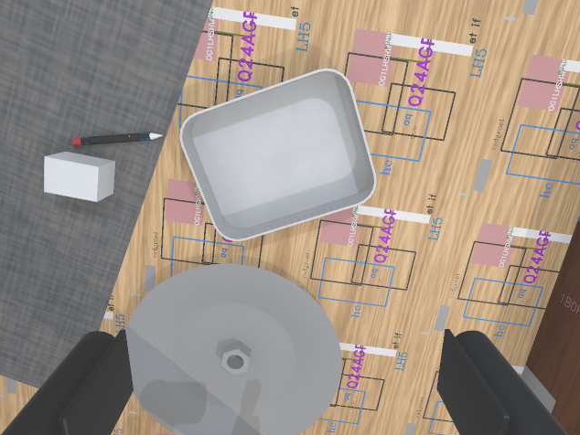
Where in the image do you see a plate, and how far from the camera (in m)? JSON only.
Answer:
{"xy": [197, 340], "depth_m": 0.489}

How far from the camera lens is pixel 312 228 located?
449 mm

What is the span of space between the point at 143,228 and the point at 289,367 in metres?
0.244

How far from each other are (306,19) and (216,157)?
0.163 m

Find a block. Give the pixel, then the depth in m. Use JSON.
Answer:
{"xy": [79, 175], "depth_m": 0.396}

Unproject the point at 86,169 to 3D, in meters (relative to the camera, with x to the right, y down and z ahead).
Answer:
(-0.200, -0.047, 0.394)

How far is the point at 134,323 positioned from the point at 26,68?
295 millimetres

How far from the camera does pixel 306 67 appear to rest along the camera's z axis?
400 millimetres

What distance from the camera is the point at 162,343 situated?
0.487 metres

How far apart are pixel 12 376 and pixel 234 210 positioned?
0.372 m

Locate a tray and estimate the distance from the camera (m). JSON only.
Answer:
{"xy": [280, 155], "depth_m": 0.423}

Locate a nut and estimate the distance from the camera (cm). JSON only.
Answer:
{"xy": [236, 364], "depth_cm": 48.9}

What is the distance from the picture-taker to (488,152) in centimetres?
42.0

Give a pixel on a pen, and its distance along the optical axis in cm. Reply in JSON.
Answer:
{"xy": [114, 139], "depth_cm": 41.6}

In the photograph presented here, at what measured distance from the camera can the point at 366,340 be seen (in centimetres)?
48.9

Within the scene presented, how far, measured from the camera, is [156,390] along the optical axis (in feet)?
1.649

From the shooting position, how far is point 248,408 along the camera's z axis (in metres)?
0.517

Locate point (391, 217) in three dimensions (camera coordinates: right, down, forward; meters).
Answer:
(0.112, 0.001, 0.443)

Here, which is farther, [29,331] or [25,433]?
[29,331]

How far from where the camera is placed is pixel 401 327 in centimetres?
48.2

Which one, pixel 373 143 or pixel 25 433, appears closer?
pixel 25 433
